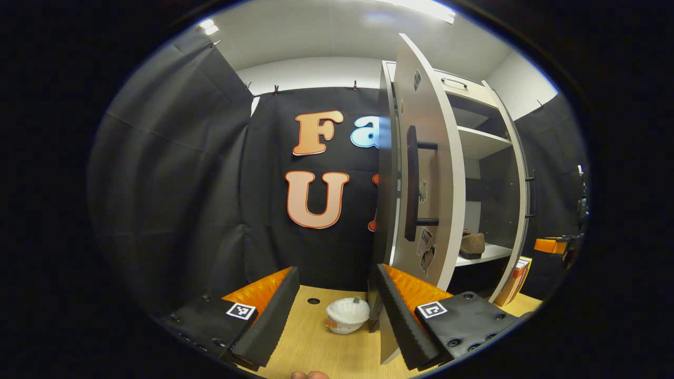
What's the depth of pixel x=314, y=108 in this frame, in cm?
89.8
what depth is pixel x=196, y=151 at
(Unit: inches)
19.4
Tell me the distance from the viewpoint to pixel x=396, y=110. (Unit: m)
0.417
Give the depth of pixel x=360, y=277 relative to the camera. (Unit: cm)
77.6
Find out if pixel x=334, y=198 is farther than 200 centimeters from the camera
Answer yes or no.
no
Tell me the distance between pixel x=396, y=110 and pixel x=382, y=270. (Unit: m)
0.470
